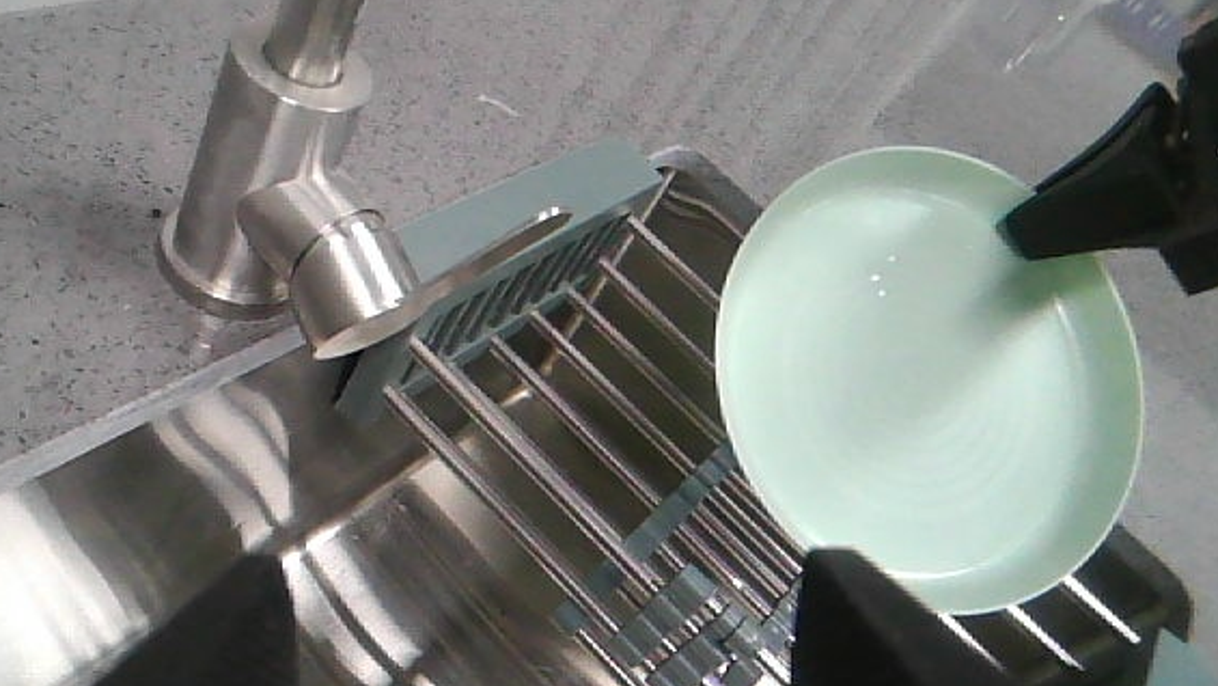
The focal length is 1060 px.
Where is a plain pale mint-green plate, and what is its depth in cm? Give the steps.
Pixel: (932, 389)
Endpoints: (729, 276), (1134, 469)
Apparent size = √((1134 − 729)² + (469 − 276)²) = 449 px
True size ≈ 17.5 cm
Distance = focal length × true size / apparent size = 1060 × 17.5 / 449 = 41.3 cm
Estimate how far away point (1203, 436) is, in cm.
64.3
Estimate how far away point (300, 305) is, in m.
0.336
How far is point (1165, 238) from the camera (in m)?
0.375
